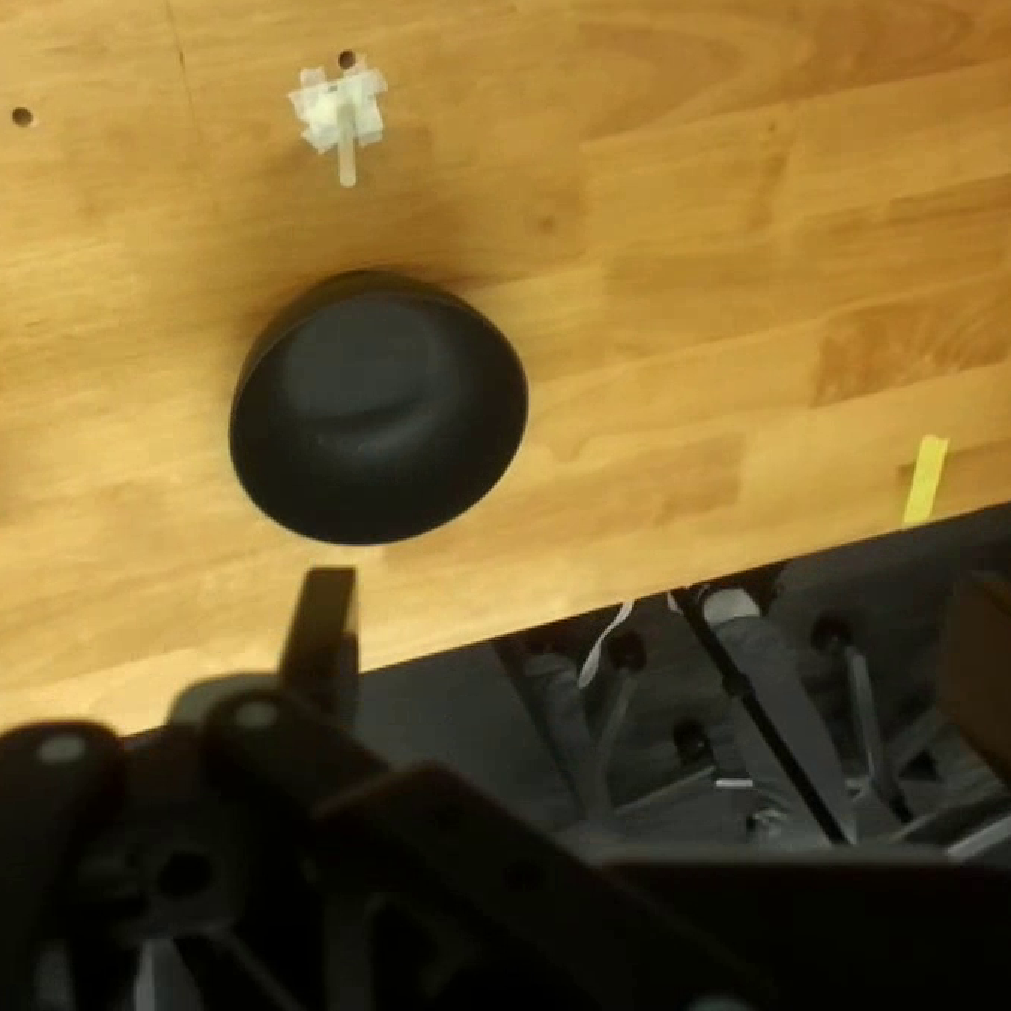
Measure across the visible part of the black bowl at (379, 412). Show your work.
True size ≈ 16.4 cm
Edges: (244, 369), (511, 458)
Apparent size = √((511 - 244)² + (458 - 369)²) = 281 px
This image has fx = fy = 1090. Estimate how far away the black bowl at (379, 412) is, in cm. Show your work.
Depth = focal length · true size / apparent size = 1090 · 16.4 / 281 = 63.6 cm
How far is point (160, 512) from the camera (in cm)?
68.7
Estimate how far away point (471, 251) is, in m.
0.631
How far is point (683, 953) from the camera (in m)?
0.074
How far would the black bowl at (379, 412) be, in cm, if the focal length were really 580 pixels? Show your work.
Depth = focal length · true size / apparent size = 580 · 16.4 / 281 = 33.9 cm
